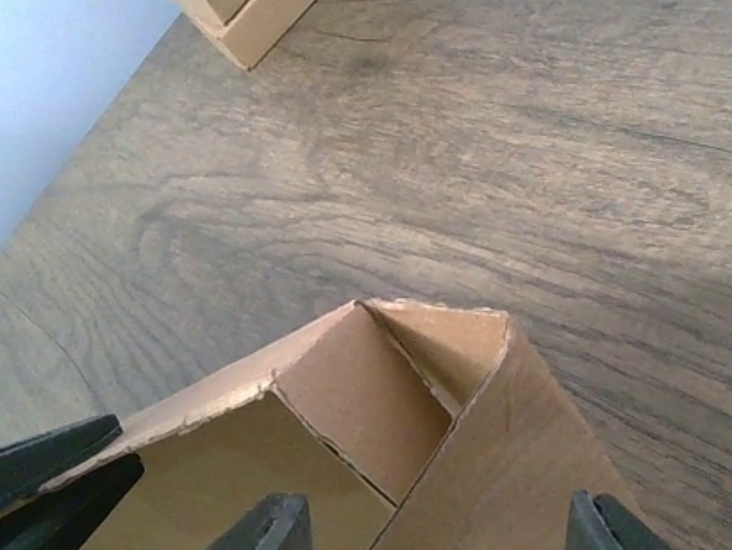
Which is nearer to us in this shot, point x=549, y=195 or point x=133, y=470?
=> Point x=133, y=470.
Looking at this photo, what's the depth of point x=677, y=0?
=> 274 millimetres.
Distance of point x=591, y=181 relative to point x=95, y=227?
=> 390 millimetres.
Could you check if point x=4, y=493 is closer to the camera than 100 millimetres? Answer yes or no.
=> No.
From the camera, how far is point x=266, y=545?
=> 76 millimetres.
